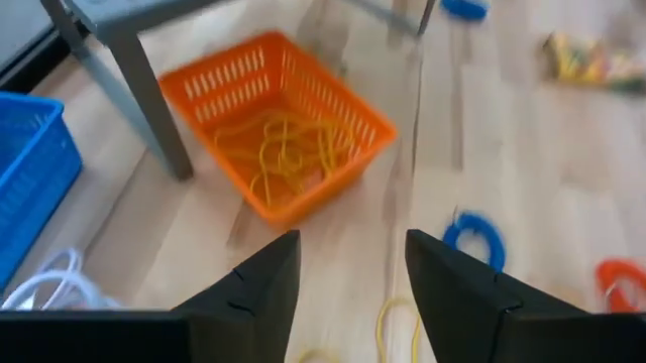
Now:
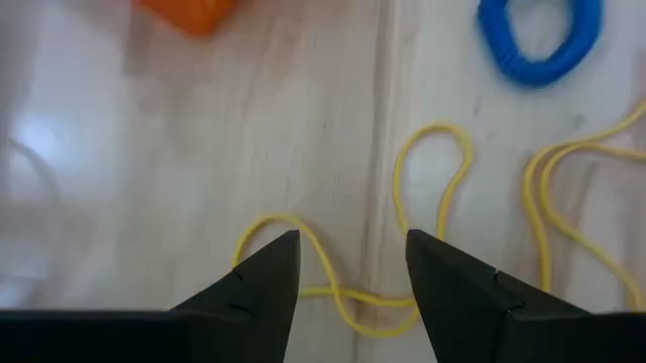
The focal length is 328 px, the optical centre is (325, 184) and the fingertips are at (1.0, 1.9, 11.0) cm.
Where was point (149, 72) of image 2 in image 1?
[244, 249]
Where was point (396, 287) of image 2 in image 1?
out of view
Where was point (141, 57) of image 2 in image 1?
[240, 240]
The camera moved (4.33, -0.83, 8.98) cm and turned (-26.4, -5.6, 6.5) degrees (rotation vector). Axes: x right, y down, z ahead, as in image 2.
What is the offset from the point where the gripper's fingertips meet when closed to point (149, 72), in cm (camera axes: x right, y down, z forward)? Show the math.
Match in image 1: (244, 249)
Lens distortion: small
Without the rotation = (244, 249) rotated by (26.4, 5.6, -6.5) degrees = (276, 102)
Disparity in x = 276 - 149 = 127 px
Pixels from centre = 276 - 325 = -49 px
Depth = (focal length · move right - pixels from centre · move ahead) / disparity = (328 · 4.33 - (-49) · 8.98) / 127 = (1420.24 - (-440.02)) / 127 = 1860.26 / 127 = 14.6 cm
Right of the camera = (x - centre x) · depth / focal length = (149 - 325) · 14.6 / 328 = -7.8 cm
Down from the camera = (y - centre y) · depth / focal length = (72 - 184) · 14.6 / 328 = -5.0 cm
Offset = (right, down, depth) - fingertips = (-7.8, -5.0, 14.6) - (1.0, 1.9, 11.0) = (-8.8, -6.9, 3.6) cm
Between the fingers? no
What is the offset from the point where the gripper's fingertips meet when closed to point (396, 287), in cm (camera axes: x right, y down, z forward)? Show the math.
Match in image 1: out of view, so can't triangulate
Depth ≈ 12.9 cm
Right of the camera = (x - centre x) · depth / focal length = (396 - 325) · 12.9 / 328 = 2.8 cm
Down from the camera = (y - centre y) · depth / focal length = (287 - 184) · 12.9 / 328 = 4.1 cm
Offset = (right, down, depth) - fingertips = (2.8, 4.1, 12.9) - (1.0, 1.9, 11.0) = (1.8, 2.2, 1.9) cm
Between the fingers? no
